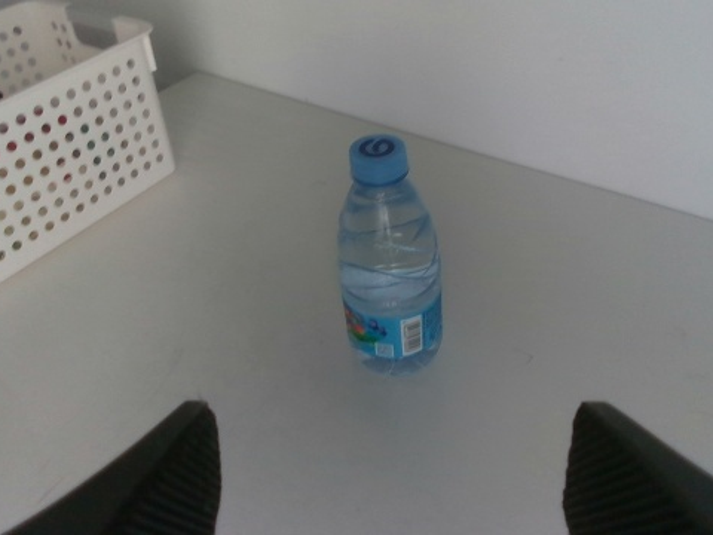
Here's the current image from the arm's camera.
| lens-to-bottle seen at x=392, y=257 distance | 37.8 cm |
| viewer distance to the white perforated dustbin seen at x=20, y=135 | 51.5 cm |
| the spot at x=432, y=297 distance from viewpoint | 41.5 cm |
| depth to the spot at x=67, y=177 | 57.0 cm |
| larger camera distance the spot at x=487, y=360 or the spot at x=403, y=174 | the spot at x=487, y=360 |
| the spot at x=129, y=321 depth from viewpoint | 52.4 cm |
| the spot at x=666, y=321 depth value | 48.3 cm |
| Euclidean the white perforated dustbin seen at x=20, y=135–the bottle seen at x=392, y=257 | 32.3 cm |
